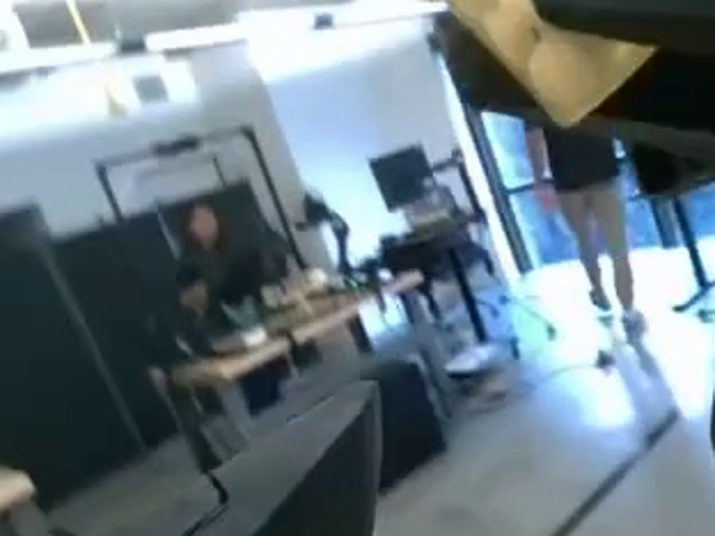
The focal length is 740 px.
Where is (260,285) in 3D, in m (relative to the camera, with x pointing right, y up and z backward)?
(-0.475, -0.090, -3.908)

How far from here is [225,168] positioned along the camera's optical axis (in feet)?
15.733

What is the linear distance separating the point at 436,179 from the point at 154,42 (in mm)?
1799

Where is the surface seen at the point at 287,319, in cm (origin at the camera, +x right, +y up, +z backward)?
(-31.2, -24.4, -359.4)

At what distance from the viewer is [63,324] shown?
14.073 feet

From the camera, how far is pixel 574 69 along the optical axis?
4.38 inches

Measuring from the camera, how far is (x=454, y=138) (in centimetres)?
566.5

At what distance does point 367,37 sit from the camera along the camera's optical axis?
536.4cm

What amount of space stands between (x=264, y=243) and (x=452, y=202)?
1.200 meters

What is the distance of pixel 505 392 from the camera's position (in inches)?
160.68

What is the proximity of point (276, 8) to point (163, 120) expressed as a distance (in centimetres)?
108.1

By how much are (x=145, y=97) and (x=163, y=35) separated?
37.7 cm

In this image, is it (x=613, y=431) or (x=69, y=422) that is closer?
(x=613, y=431)

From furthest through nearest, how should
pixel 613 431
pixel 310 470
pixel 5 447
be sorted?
pixel 5 447
pixel 613 431
pixel 310 470

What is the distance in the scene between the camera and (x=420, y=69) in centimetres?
555.7

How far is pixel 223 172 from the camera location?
478.6cm

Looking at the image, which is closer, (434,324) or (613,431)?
(613,431)

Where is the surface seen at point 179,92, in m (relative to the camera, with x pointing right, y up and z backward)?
(-1.049, 1.062, -4.754)

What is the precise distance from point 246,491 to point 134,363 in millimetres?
4533

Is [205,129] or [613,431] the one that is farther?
[205,129]

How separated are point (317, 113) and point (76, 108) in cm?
145.6

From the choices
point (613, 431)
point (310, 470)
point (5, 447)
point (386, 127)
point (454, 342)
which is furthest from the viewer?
point (386, 127)

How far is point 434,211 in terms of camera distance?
4554mm
